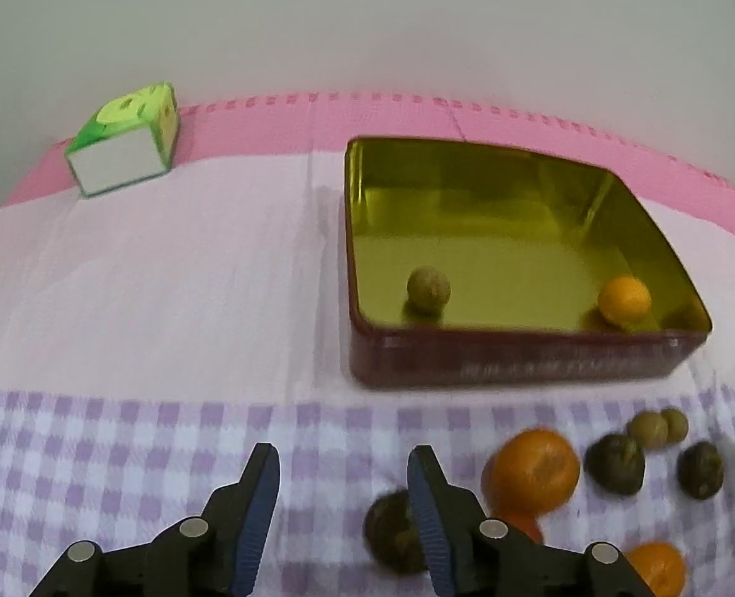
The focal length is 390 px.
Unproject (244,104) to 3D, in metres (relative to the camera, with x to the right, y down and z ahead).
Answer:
(-0.146, -0.248, 0.422)

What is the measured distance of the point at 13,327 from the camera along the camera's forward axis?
0.204 metres

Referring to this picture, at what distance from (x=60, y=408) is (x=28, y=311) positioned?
4.29 inches

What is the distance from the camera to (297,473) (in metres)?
0.161

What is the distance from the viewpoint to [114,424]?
16.9 centimetres

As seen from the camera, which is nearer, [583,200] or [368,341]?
[368,341]

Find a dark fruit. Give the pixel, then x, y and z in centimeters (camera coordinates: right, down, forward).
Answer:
(393, 532), at (1.1, 8.8, 12.7)

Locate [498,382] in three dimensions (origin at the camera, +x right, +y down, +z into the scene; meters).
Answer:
(0.068, 0.041, 0.187)

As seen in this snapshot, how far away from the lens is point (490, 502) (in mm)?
148

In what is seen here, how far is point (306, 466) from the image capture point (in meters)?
0.163

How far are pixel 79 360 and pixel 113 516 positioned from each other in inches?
4.18

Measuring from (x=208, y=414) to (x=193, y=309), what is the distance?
2.90 inches

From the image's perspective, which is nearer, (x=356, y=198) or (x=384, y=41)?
(x=356, y=198)

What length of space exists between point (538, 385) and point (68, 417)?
0.889 ft

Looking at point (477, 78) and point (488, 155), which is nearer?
point (488, 155)

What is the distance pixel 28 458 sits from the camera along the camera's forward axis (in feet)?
0.480

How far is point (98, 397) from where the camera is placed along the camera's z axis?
178 millimetres

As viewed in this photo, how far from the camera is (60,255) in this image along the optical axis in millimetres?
254
